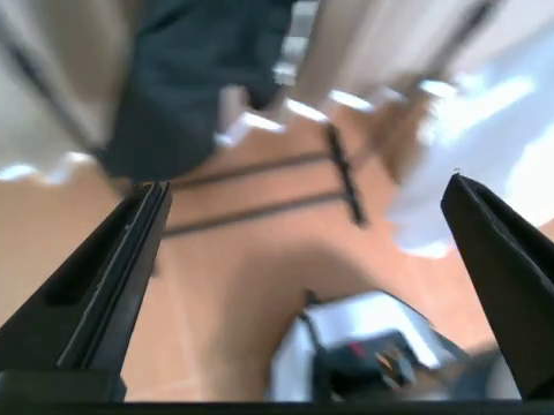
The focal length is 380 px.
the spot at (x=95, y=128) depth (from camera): 1.10 m
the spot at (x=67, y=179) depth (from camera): 1.29 m
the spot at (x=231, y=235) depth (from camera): 1.31 m
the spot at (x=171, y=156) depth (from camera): 0.55 m
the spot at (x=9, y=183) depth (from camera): 1.26 m
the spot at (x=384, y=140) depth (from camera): 1.52 m
